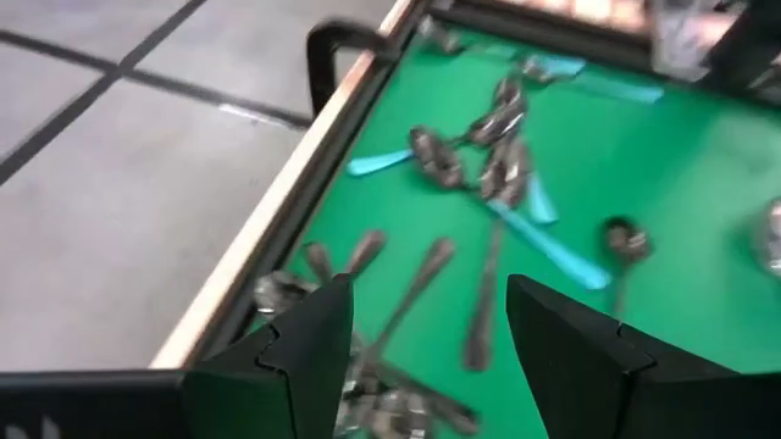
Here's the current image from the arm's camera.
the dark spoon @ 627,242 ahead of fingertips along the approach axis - 0.200 meters
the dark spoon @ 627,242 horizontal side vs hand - right
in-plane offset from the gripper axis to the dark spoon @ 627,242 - right 0.179 meters, then down 0.068 meters
